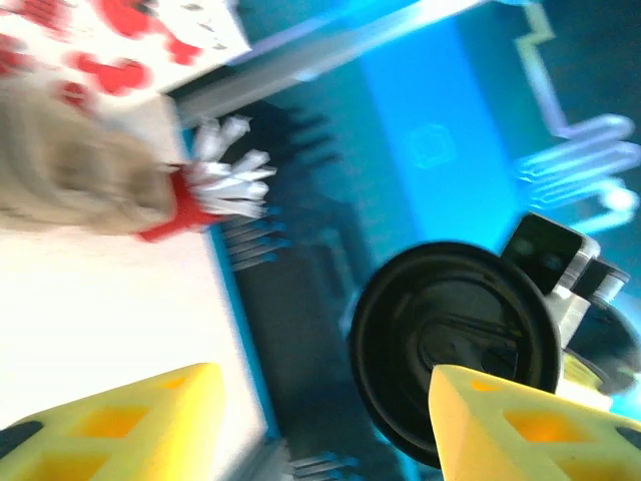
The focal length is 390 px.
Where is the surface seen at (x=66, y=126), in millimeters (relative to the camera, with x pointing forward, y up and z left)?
(370, 109, 244)

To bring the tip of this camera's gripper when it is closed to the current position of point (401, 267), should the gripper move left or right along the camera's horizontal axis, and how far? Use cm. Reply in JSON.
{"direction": "right", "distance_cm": 3.6}

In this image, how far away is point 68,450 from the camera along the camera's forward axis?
0.186ft

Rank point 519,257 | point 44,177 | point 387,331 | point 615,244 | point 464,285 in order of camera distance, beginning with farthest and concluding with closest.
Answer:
1. point 615,244
2. point 44,177
3. point 519,257
4. point 387,331
5. point 464,285

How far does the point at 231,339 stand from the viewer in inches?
29.27

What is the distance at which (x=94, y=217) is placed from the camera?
413 millimetres

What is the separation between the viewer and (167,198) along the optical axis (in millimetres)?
499

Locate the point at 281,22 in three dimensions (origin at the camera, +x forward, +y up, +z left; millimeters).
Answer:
(705, 396, 70)

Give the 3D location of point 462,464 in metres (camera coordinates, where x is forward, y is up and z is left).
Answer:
(0.073, -0.042, -0.027)

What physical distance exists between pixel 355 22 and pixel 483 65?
26.7 centimetres

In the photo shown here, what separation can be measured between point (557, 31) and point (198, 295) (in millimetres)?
830

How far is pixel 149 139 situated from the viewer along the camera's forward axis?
68.7cm

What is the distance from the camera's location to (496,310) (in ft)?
0.531

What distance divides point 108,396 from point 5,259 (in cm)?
39.3

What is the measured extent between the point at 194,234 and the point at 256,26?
0.396m

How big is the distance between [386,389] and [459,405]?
0.386 feet

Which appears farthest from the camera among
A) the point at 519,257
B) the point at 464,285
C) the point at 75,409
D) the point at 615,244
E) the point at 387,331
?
the point at 615,244

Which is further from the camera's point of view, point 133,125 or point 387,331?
point 133,125

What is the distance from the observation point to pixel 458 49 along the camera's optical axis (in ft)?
2.537

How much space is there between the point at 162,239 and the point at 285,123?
0.372 metres

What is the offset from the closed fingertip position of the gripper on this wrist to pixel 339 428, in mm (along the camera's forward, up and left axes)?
(693, -347, -36)

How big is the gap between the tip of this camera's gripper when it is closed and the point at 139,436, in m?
0.045

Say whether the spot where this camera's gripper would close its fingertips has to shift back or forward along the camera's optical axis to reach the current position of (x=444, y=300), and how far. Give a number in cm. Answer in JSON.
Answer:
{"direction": "forward", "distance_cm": 8.3}

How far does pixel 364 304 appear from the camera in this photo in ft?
0.626

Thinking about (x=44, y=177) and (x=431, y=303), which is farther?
(x=44, y=177)

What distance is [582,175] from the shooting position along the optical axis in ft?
2.335
